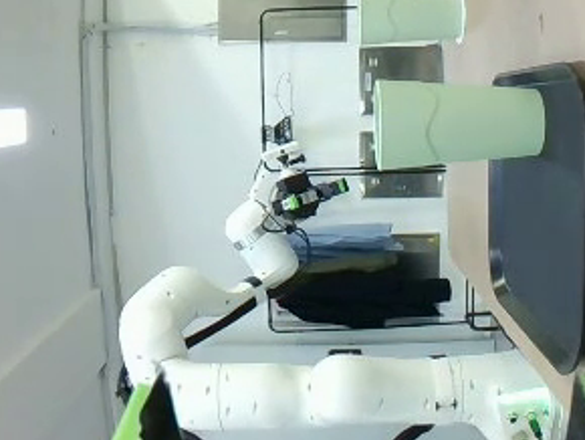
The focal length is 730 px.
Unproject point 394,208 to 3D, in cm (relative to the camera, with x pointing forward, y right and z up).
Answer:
(437.2, 61.1, 6.5)

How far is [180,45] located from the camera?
4342mm

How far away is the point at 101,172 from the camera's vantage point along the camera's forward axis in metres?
4.398

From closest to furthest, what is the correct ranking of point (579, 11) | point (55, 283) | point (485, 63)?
point (579, 11)
point (485, 63)
point (55, 283)

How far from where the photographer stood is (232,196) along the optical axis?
4.453 meters

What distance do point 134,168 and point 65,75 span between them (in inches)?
31.60

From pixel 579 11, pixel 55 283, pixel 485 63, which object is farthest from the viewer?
pixel 55 283

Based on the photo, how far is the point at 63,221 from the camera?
401.3 cm

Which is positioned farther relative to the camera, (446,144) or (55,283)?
(55,283)

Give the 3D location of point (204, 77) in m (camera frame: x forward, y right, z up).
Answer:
(4.357, -0.539, 0.854)

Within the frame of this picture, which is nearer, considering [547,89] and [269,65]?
[547,89]

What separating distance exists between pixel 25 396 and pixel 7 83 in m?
1.505

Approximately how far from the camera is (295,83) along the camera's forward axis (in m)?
4.312

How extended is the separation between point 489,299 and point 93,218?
380.5 cm

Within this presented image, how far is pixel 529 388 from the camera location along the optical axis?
1.069 m

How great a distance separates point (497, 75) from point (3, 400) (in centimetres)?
298.4

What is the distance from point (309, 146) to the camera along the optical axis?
14.307ft

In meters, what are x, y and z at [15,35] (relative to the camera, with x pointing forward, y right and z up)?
(3.253, -1.336, 0.860)

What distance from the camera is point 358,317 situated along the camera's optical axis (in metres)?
4.450

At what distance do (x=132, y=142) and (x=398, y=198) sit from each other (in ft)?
5.503

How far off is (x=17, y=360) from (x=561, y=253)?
3.221 m

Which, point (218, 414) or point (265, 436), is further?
point (265, 436)

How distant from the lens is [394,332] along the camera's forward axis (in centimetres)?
450.3
